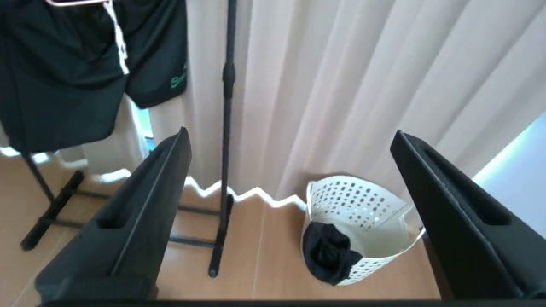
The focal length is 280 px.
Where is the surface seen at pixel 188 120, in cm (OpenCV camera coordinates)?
(-33.3, -13.6, 111.8)

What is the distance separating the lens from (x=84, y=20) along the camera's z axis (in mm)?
580

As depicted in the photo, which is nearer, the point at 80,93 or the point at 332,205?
the point at 80,93

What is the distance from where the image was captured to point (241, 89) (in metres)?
0.98

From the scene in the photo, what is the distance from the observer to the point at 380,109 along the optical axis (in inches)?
39.32

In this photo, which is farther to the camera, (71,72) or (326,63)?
(326,63)

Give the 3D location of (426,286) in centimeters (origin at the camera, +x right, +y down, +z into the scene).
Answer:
(72.2, 61.6, 126.6)

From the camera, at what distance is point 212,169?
1.34 m

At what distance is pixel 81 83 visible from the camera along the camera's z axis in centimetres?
69.0

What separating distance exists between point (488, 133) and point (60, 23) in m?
1.35

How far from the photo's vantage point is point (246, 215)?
1382 millimetres

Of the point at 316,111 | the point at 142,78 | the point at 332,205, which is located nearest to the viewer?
the point at 142,78

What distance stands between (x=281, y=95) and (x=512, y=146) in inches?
35.45

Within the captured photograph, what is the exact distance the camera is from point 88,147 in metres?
1.24

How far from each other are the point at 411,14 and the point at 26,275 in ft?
5.21

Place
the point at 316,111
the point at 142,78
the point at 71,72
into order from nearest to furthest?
the point at 71,72
the point at 142,78
the point at 316,111

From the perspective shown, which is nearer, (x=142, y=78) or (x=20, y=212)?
(x=142, y=78)

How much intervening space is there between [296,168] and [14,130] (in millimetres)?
973

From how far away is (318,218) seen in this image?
1.37 metres

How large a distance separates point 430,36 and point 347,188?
27.44 inches

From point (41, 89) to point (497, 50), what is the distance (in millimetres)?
1231

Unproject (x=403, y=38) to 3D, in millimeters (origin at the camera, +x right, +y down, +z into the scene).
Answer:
(392, -341, 809)

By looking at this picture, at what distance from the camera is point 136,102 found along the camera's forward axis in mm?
880
